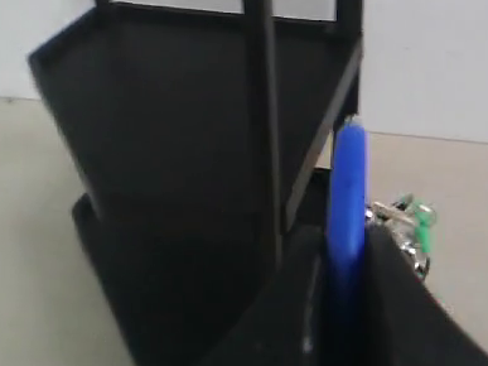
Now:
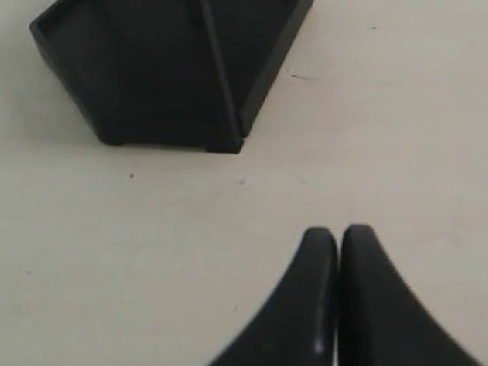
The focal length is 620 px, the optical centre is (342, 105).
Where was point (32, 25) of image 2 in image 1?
[75, 209]
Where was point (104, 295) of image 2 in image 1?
out of view
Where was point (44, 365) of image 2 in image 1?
out of view
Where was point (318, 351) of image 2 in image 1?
on the gripper
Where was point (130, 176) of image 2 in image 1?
out of view
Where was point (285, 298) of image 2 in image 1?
on the gripper
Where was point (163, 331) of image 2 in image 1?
out of view
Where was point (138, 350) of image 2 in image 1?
out of view
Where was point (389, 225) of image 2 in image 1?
out of view
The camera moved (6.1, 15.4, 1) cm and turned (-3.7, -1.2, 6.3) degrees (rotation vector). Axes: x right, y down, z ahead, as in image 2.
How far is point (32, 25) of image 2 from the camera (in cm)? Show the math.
Same point in image 1: (75, 209)
Lens distortion: small
Corrected for the turn = (75, 209) rotated by (3.7, 1.2, -6.3) degrees = (103, 195)
Disparity in y = 195 - 25 = 170 px
Pixels from centre = 195 - 105 = 90 px
Depth = (focal length · move down - pixels from centre · move ahead) / disparity = (620 · 15.4 - 90 · 1) / 170 = (9548 - 90) / 170 = 9458 / 170 = 55.6 cm
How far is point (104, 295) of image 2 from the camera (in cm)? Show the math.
Same point in image 1: out of view, so can't triangulate
Depth by eye ≈ 33.0 cm
